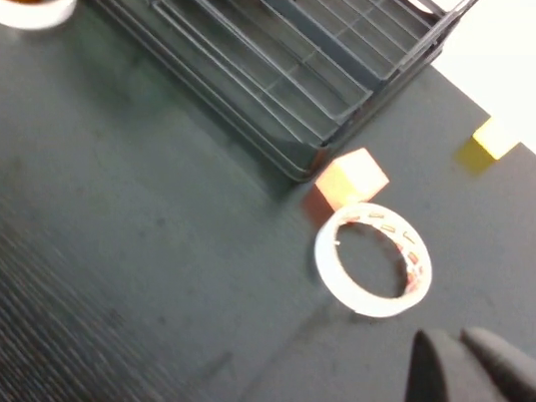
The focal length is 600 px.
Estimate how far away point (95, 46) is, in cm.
52.5
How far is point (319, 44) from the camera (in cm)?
43.3
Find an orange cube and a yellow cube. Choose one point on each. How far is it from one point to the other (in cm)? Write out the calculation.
Orange cube: pixel (348, 180), depth ≈ 50.0 cm
Yellow cube: pixel (493, 139), depth ≈ 62.7 cm
Difference in the image plane ≈ 18.2 cm
Depth difference = 62.7 - 50.0 = 12.7 cm
Distance = sqrt(difference in the image plane^2 + depth difference^2) = sqrt(18.2^2 + 12.7^2) = 22.2 cm
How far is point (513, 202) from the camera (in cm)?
60.6
